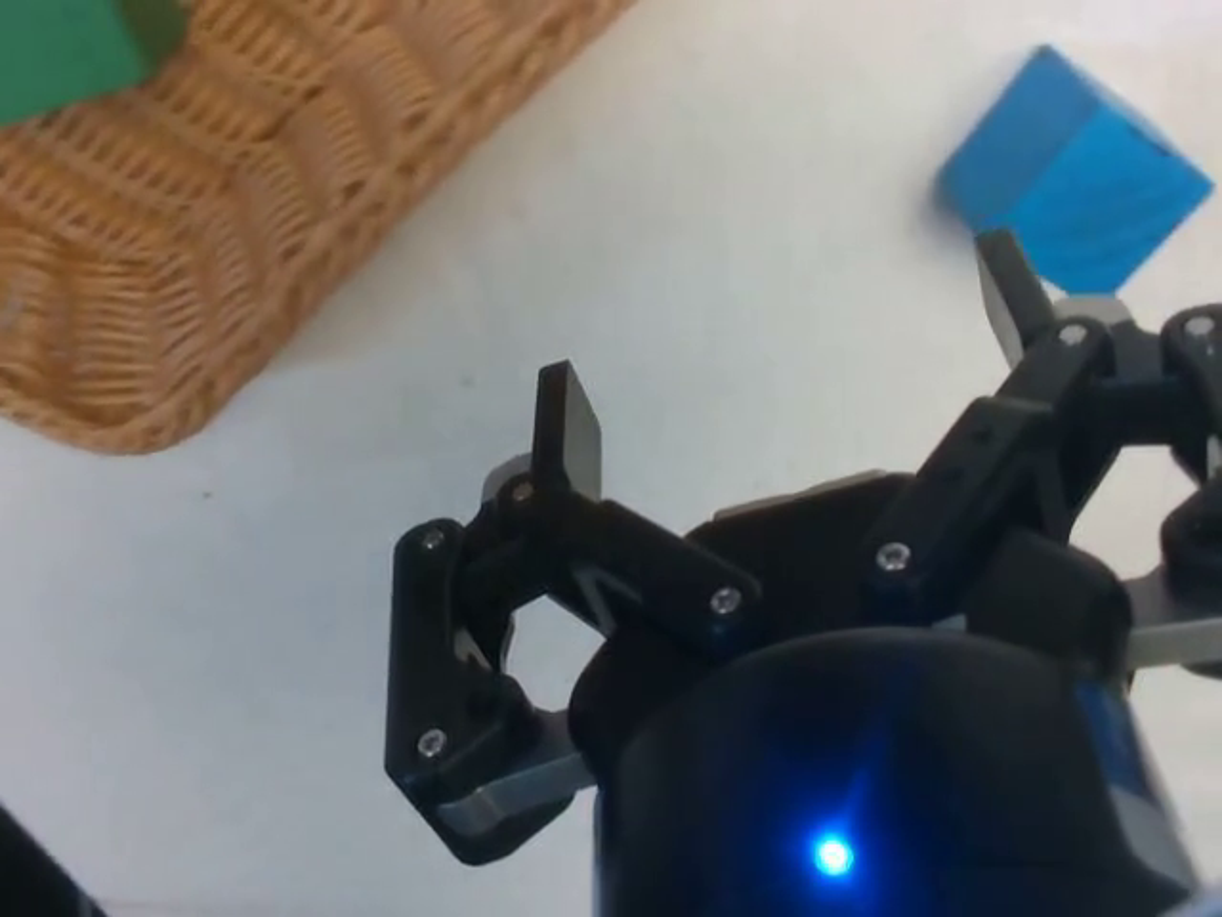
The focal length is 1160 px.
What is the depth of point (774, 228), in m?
0.392
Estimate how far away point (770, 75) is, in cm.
36.1
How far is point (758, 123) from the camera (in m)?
0.369
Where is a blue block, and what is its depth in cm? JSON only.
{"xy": [1079, 172], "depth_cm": 33.1}
